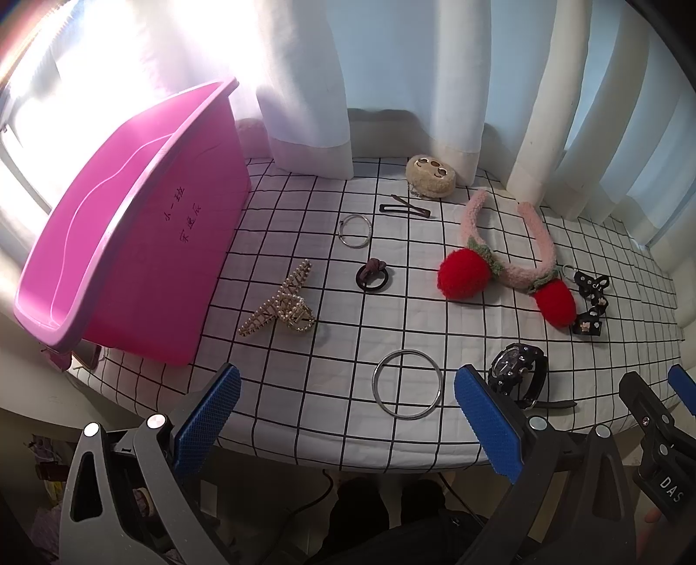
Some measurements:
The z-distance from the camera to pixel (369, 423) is 24.2 centimetres.
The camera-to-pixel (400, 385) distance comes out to 25.7 centimetres.
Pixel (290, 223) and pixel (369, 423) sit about 27.0 centimetres from each other.
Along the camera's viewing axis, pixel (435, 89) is 25.4 centimetres out.
